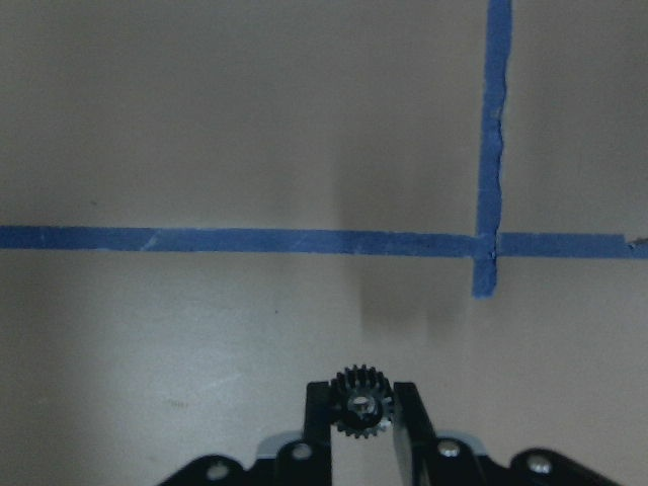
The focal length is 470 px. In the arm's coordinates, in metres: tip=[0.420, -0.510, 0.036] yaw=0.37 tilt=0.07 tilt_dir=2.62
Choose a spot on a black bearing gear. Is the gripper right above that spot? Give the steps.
Black bearing gear: at (358, 403)
Going straight down, the gripper lands at: (360, 412)
Gap right in the image ≈ 0.000 m
Gap up in the image ≈ 0.004 m
Image right, in the arm's axes = (cos(yaw), sin(yaw)) = (cos(0.37), sin(0.37)) = (0.932, 0.362)
Image up, in the arm's axes = (-sin(yaw), cos(yaw)) = (-0.362, 0.932)
Move = gap right × image right + gap up × image up = 0.000 × (0.932, 0.362) + 0.004 × (-0.362, 0.932) = (-0.001, 0.004) m
New position = tip + move = (0.420, -0.510) + (-0.001, 0.004) = (0.419, -0.506) m
Length of the move = √((-0.001)² + 0.004²) = 0.004 m
Lined up (within 0.02 m)? 0.004 < 0.02, so yes
